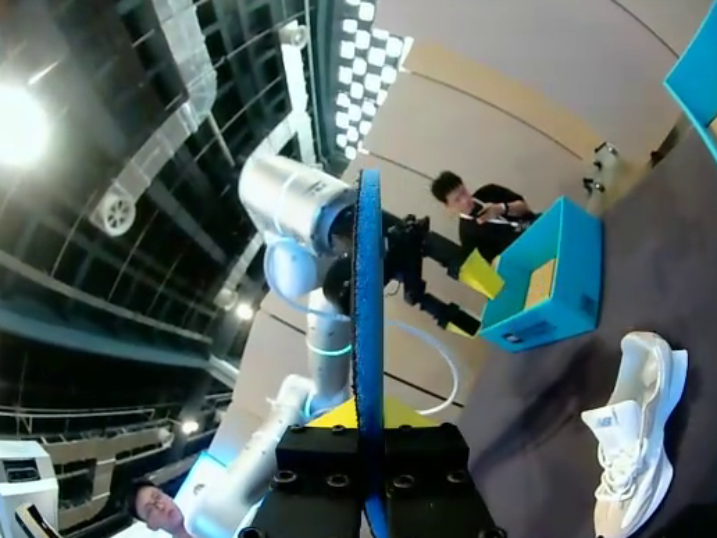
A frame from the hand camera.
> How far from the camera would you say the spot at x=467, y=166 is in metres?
About 2.04m
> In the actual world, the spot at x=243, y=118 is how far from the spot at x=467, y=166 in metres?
About 4.84m
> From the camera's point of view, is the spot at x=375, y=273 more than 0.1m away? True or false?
False
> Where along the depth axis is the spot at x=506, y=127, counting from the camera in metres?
About 1.95m
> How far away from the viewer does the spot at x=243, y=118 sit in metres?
About 4.99m
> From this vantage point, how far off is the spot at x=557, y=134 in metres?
About 1.82m
